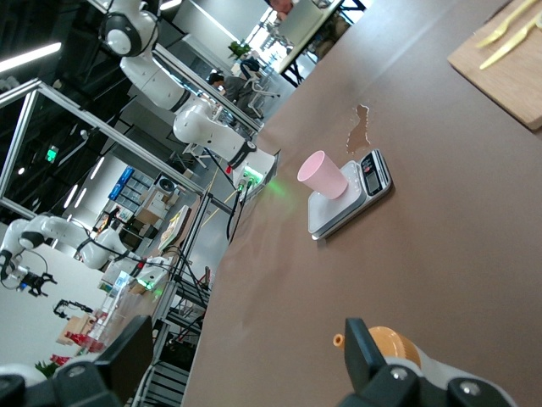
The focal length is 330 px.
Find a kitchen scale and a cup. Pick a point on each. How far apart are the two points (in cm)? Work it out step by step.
Kitchen scale: pixel (367, 175), depth: about 66.3 cm
Cup: pixel (318, 173), depth: about 63.1 cm
Offset in the image plane: about 10.4 cm
Depth offset = 66.3 - 63.1 = 3.2 cm
Distance = sqrt(offset in the image plane^2 + depth offset^2) = sqrt(10.4^2 + 3.2^2) = 10.9 cm
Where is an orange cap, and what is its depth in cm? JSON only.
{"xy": [392, 343], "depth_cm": 24.1}
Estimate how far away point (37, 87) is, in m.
1.852
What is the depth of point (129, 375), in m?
0.126
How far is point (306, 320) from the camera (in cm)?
59.3
